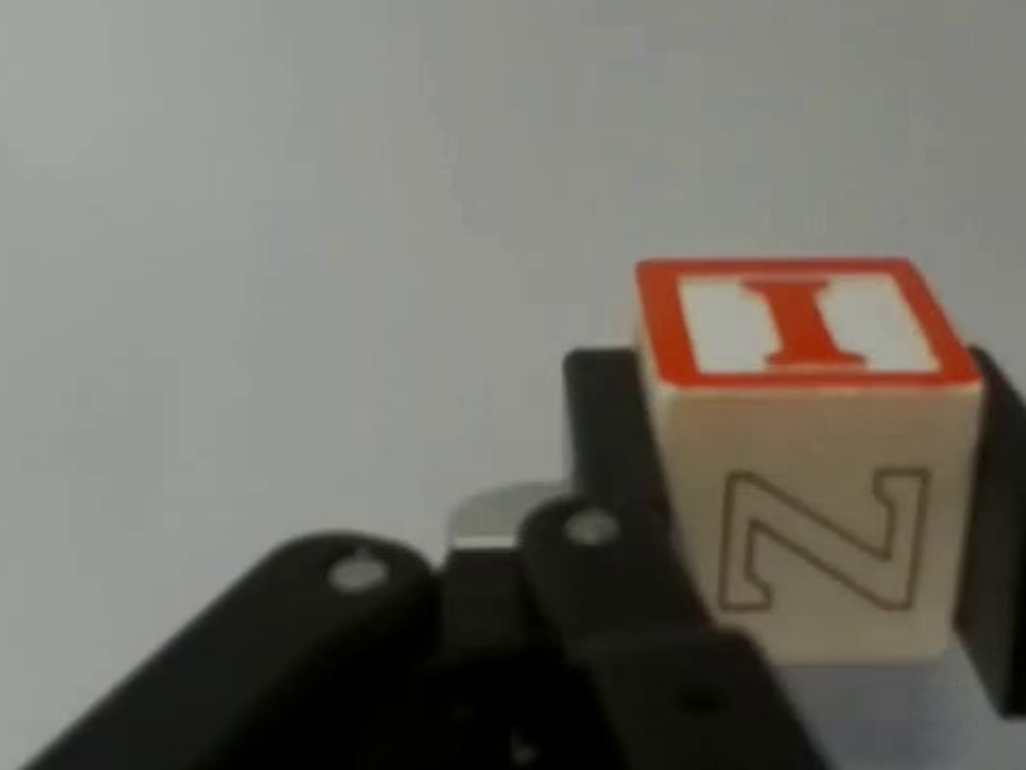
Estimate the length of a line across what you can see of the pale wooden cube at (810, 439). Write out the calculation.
Real size ≈ 4.1 cm
Edge pixels: (810, 259), (810, 664)
Size in the image = 664 − 259 = 405 px
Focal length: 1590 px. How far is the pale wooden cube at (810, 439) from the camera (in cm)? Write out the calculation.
Depth = focal length × real size / size in the image = 1590 × 4.1 / 405 = 16.1 cm
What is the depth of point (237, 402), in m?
0.22
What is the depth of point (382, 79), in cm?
19.6
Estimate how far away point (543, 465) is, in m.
0.22
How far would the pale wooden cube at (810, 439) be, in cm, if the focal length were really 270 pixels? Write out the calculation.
Depth = focal length × real size / size in the image = 270 × 4.1 / 405 = 2.7 cm
